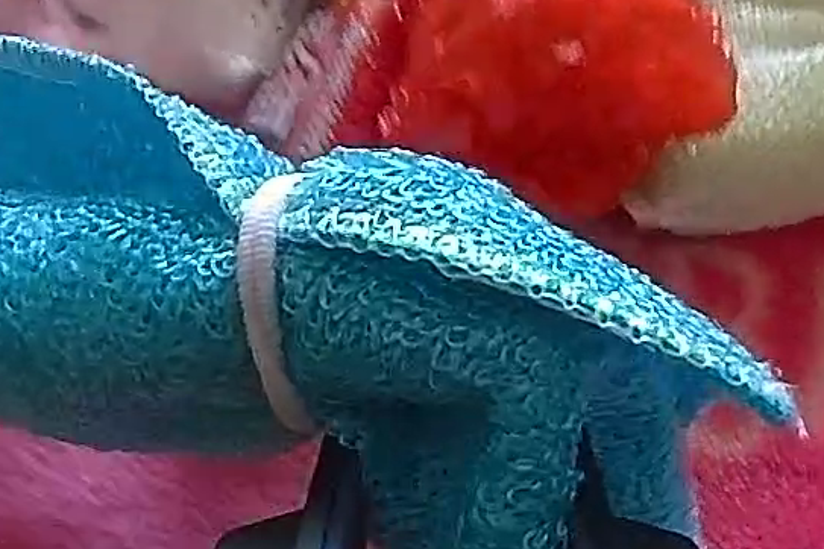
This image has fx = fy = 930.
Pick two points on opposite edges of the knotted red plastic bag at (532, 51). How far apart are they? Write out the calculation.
Physical size ≈ 5.6 cm
Edges: (420, 2), (713, 131)
Size in pixels = √((713 - 420)² + (131 - 2)²) = 320 px
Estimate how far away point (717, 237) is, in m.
0.199
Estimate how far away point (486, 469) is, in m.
0.101
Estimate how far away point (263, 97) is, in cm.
18.8
